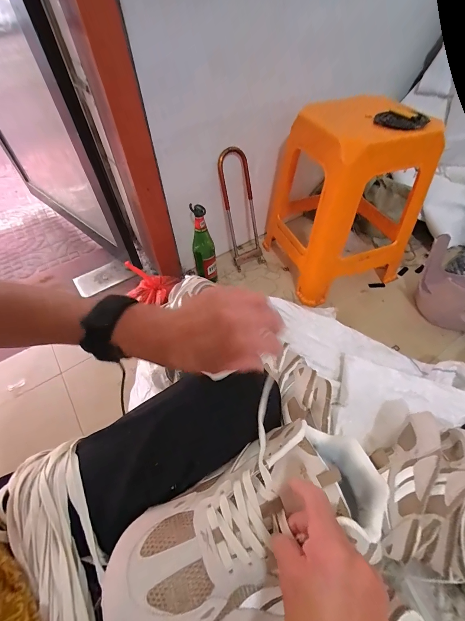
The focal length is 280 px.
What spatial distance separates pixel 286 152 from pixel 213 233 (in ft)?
1.13

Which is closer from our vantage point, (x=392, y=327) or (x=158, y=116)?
(x=158, y=116)

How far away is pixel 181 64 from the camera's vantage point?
488mm

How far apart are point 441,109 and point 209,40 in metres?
1.18

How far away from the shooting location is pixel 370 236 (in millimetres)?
1056

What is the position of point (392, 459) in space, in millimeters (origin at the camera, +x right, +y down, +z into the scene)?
(294, 275, 515)

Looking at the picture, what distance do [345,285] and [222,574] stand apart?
85.1cm

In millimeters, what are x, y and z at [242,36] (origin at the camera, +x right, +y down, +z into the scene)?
(21, -589, 603)

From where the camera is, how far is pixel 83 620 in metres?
0.24

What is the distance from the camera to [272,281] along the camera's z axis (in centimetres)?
100.3

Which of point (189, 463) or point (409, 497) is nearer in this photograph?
point (189, 463)

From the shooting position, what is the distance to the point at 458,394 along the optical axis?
24.20 inches

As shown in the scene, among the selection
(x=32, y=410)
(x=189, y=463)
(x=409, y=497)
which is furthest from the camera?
(x=32, y=410)

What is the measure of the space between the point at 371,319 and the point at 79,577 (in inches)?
37.56

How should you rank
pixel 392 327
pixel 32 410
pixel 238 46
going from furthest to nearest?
pixel 392 327, pixel 32 410, pixel 238 46

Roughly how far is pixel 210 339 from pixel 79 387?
68.9cm

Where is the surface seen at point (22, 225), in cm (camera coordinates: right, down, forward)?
(-87.5, -35.4, 116.6)

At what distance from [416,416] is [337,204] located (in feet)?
1.62

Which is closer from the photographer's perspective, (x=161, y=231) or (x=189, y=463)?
(x=189, y=463)

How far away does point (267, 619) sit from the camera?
248 mm

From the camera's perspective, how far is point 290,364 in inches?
21.37

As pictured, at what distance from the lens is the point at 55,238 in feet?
3.88

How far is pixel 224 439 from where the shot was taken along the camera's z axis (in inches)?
12.68
